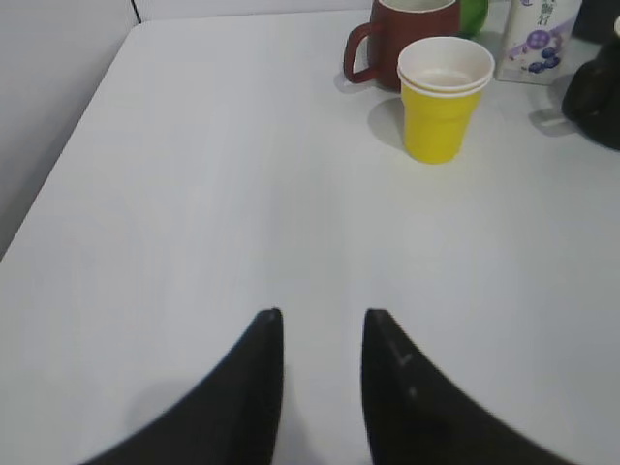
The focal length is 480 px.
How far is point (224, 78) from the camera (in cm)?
51.9
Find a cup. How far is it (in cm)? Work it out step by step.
Position in the image: (440, 116)
Endpoints: (400, 81), (472, 113)
Apparent size = √((472 - 400)² + (113 - 81)²) = 79 px
True size ≈ 6.2 cm
Depth = focal length × true size / apparent size = 480 × 6.2 / 79 = 37.7 cm
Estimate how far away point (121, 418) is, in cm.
27.9
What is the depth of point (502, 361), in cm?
28.6
